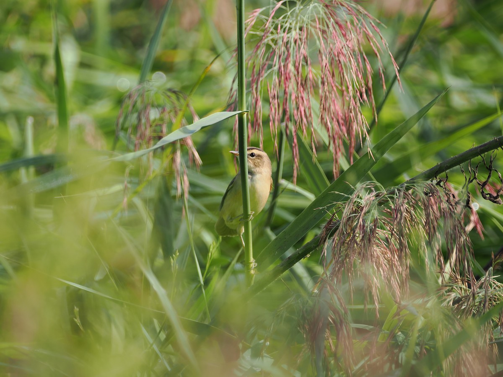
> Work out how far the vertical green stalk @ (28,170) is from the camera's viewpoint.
about 1005 mm
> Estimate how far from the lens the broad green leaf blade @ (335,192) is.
about 700 mm
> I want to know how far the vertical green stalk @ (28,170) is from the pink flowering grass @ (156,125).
about 246 mm
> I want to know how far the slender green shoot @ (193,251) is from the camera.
about 751 mm
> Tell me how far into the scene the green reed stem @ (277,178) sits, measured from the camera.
about 804 mm
